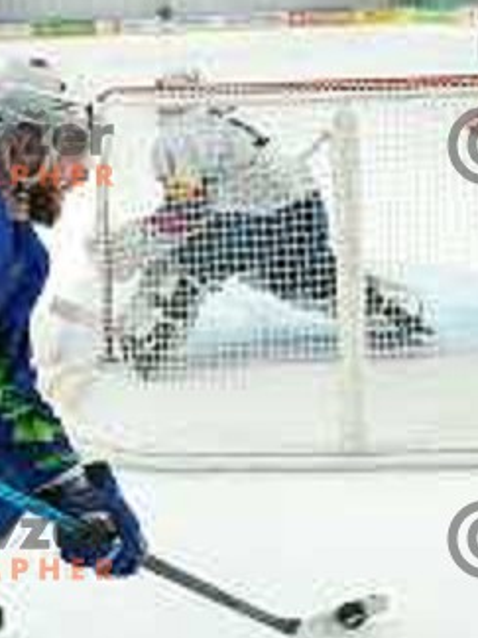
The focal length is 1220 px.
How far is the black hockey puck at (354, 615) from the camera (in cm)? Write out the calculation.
Edge pixels: (334, 616), (370, 616)
True size ≈ 5.2 cm
Size in pixels = 370 - 334 = 36 px
Distance from the camera = focal length · true size / size in pixels = 1220 · 5.2 / 36 = 176.2 cm
